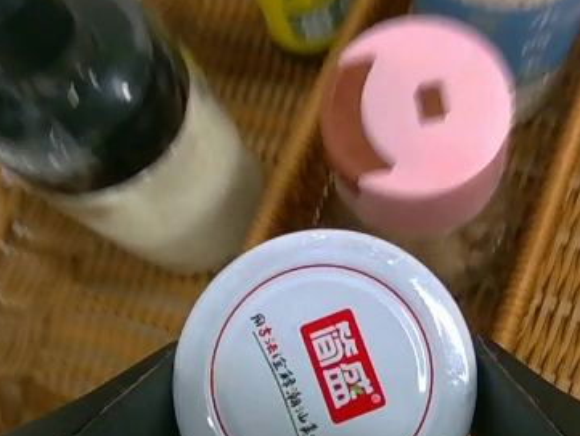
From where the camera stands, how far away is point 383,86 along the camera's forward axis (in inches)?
6.11

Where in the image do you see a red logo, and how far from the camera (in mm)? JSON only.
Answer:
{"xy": [325, 359], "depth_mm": 122}

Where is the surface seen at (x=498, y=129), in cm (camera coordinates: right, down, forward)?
(4.9, -2.1, 14.6)

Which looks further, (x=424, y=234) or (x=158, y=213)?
(x=158, y=213)

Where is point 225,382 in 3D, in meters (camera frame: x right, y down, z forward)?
(-0.012, 0.032, 0.123)

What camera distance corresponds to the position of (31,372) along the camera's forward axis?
26.3cm

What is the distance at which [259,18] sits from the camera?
298 mm

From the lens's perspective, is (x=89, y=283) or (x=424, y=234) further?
(x=89, y=283)

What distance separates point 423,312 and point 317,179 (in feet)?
0.402

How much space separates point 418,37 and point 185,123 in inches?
2.78

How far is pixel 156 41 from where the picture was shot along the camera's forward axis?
17.6cm

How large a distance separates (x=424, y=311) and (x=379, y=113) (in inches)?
2.12

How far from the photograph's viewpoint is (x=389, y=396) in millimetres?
118

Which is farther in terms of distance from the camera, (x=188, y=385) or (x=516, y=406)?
(x=188, y=385)

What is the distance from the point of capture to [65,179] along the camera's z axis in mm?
175

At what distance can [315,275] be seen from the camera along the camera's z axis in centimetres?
12.7

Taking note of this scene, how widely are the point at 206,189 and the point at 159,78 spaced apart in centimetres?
4.9

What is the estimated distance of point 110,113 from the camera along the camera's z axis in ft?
0.549
